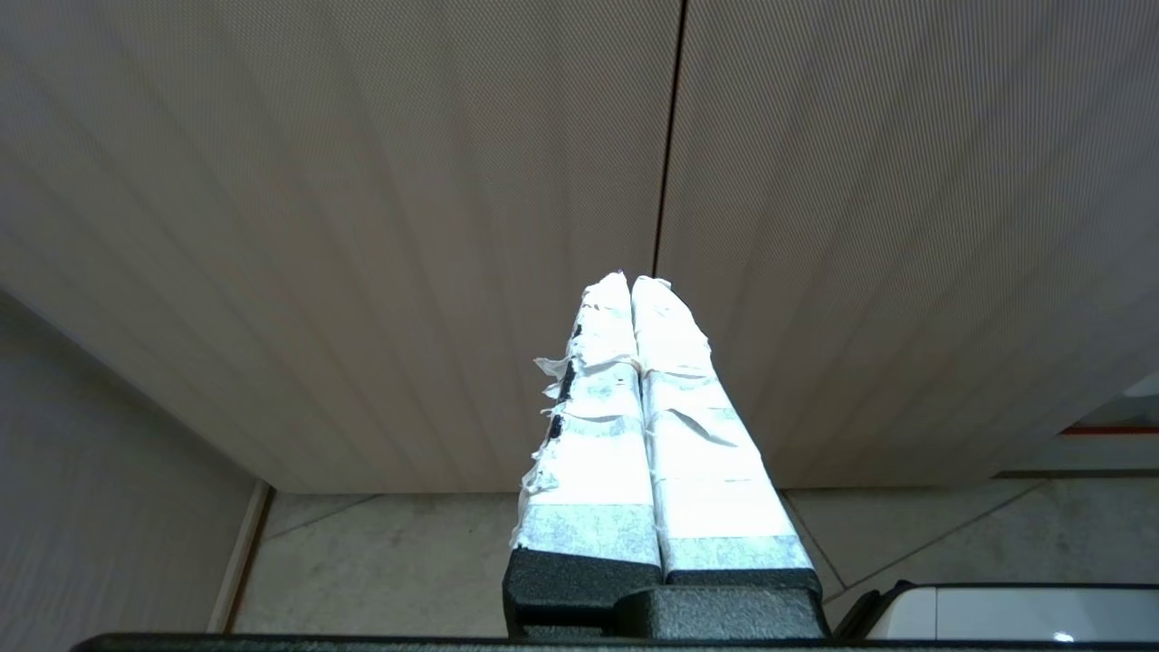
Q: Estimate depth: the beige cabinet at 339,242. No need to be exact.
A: 34 cm
